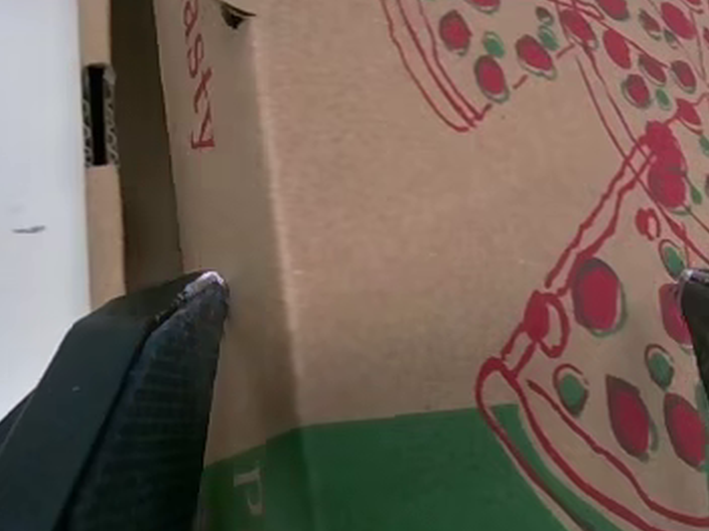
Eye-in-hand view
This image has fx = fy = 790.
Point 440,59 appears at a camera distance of 11.8 cm.
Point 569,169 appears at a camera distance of 12.5 cm.
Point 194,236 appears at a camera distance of 11.3 cm.
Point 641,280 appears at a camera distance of 12.5 cm.
